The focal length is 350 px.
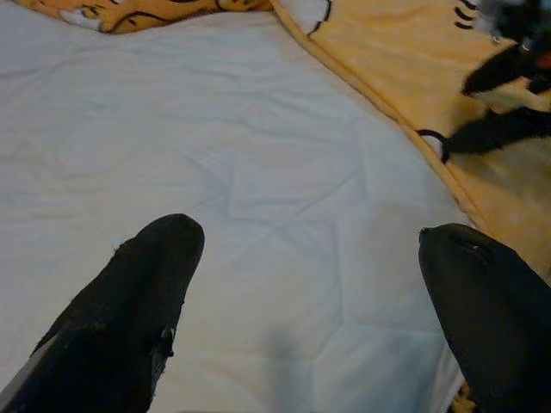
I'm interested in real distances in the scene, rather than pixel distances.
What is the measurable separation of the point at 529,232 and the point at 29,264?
1.450ft

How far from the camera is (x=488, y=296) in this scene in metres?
0.07

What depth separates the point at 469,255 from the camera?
0.08 meters

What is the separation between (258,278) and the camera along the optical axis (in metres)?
0.28

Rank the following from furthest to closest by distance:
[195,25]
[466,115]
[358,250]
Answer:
[195,25], [466,115], [358,250]

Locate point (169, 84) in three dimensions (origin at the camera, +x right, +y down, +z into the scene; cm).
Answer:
(-14.0, -15.9, 45.0)

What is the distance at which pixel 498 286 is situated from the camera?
71 millimetres

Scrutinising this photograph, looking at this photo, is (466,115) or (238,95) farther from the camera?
(238,95)

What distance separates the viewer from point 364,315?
0.861ft

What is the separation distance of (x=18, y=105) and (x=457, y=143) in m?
0.55

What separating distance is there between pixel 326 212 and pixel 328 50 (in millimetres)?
206

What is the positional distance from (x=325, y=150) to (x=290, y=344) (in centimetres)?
18.0

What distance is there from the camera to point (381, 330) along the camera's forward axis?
0.26 m

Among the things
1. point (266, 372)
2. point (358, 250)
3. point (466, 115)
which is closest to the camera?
point (266, 372)

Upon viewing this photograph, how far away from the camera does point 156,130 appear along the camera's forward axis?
400 millimetres

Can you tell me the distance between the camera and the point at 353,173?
0.32m

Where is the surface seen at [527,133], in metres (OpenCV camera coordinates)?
(0.187, -0.057, 0.267)

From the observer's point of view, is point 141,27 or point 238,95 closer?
point 238,95

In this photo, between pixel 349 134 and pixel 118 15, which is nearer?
pixel 349 134

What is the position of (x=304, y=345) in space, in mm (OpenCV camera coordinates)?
(18, 97, 252)

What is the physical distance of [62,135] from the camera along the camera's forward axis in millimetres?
425

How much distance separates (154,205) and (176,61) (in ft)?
0.81

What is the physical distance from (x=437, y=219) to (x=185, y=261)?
25.9 cm
